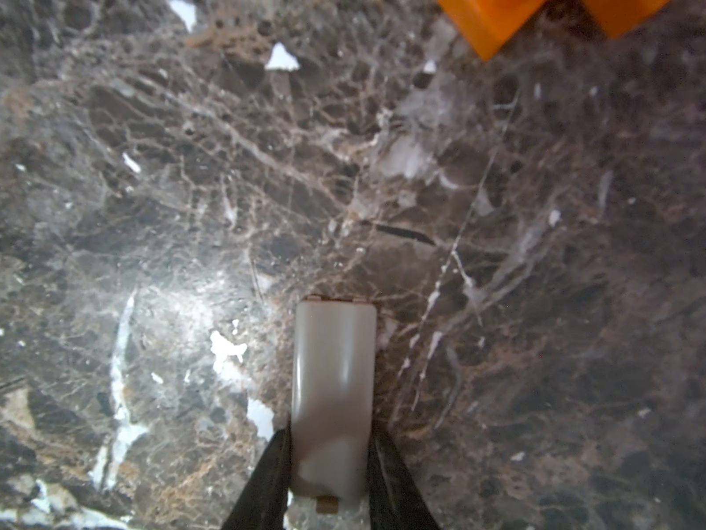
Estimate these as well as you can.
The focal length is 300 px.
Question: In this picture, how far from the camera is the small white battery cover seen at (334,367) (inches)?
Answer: 3.3 inches

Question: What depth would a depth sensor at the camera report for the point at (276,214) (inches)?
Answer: 3.3 inches

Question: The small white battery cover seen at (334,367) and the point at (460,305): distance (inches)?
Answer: 1.6 inches

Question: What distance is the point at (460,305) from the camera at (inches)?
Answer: 3.5 inches

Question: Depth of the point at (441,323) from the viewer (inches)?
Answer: 3.6 inches

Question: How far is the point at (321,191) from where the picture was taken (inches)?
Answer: 3.3 inches

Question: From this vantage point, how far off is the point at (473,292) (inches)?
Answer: 3.5 inches

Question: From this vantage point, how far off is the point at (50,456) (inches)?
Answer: 3.8 inches

